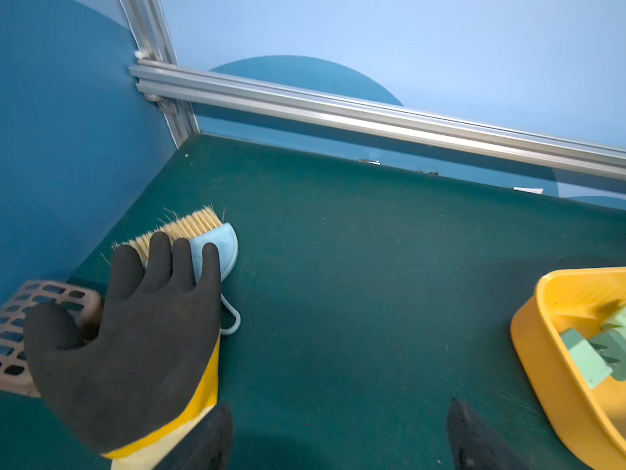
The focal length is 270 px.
The gripper's remaining advance to be level with the blue brush seen at (226, 245) is 20.1 cm.
To grasp the black glove seen at (136, 332), the jaws have to slide left.
The side offset from the fingertips to the blue brush seen at (226, 245) works out to 12.5 cm to the left.
Ignoring sideways offset, the black glove seen at (136, 332) is ahead of the fingertips along the gripper's axis by 9.4 cm.
